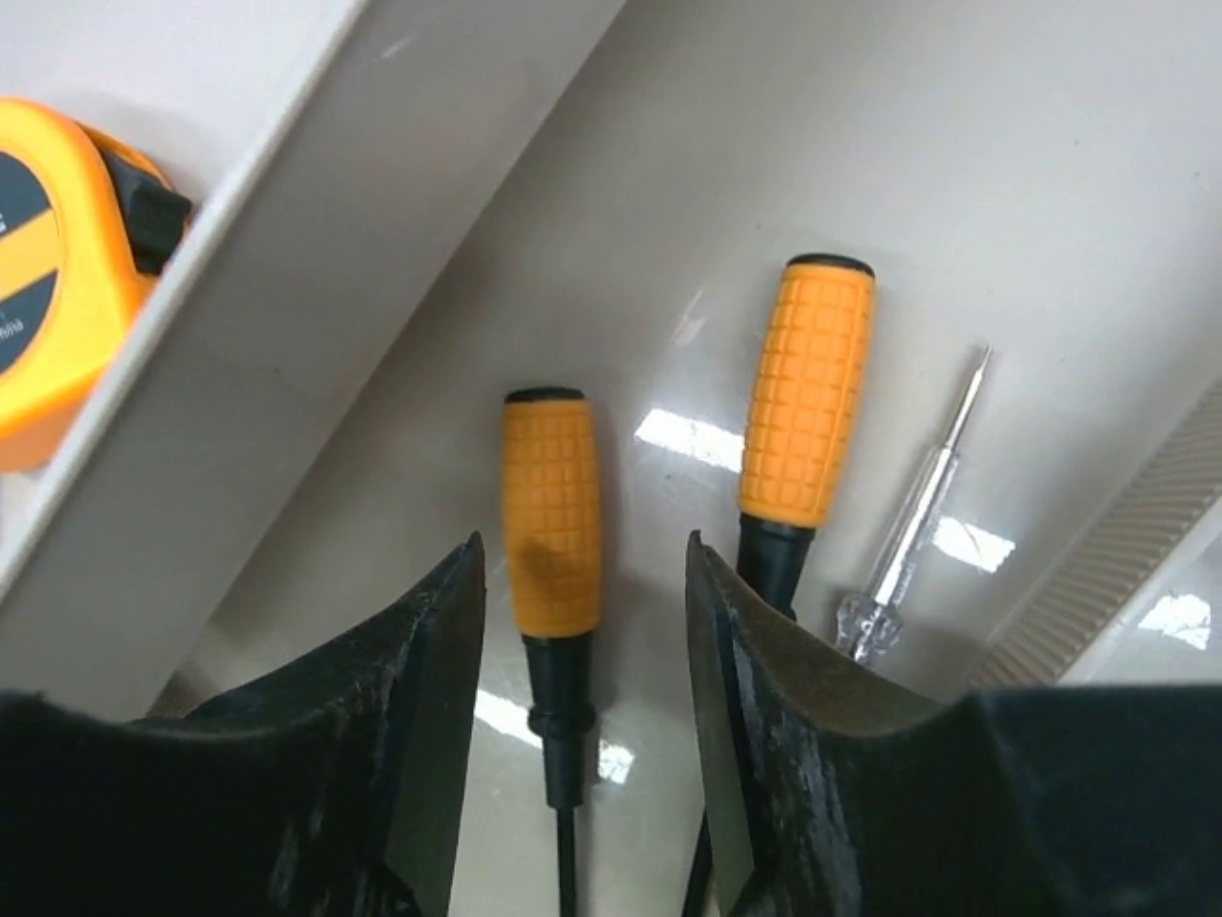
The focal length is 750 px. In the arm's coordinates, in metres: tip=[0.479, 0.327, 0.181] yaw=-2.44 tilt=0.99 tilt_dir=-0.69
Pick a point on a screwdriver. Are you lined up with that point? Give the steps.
Screwdriver: pixel (548, 467)
Where the gripper would land if it went straight down: (612, 558)
Error right in the image ≈ -0.010 m
Error up in the image ≈ 0.020 m
Image right, in the arm's axes = (cos(yaw), sin(yaw)) = (cos(-2.44), sin(-2.44)) = (-0.764, -0.645)
Image up, in the arm's axes = (-sin(yaw), cos(yaw)) = (0.645, -0.764)
Move = error right × image right + error up × image up = -0.010 × (-0.764, -0.645) + 0.020 × (0.645, -0.764) = (0.021, -0.009) m
Target = tip + move = (0.479, 0.327) + (0.021, -0.009) = (0.500, 0.318) m
Distance to move = √(0.021² + (-0.009)²) = 0.023 m
Lined up (within 0.02 m)? 0.023 ≥ 0.02, so no
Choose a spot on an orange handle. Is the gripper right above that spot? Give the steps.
Orange handle: pixel (812, 363)
Where the gripper would land if it went straight down: (612, 558)
Error right in the image ≈ 0.044 m
Error up in the image ≈ 0.038 m
Image right, in the arm's axes = (cos(yaw), sin(yaw)) = (cos(-2.44), sin(-2.44)) = (-0.764, -0.645)
Image up, in the arm's axes = (-sin(yaw), cos(yaw)) = (0.645, -0.764)
Move = error right × image right + error up × image up = 0.044 × (-0.764, -0.645) + 0.038 × (0.645, -0.764) = (-0.009, -0.057) m
Target = tip + move = (0.479, 0.327) + (-0.009, -0.057) = (0.470, 0.270) m
Distance to move = √((-0.009)² + (-0.057)²) = 0.058 m
Lined up (within 0.02 m)? 0.058 ≥ 0.02, so no
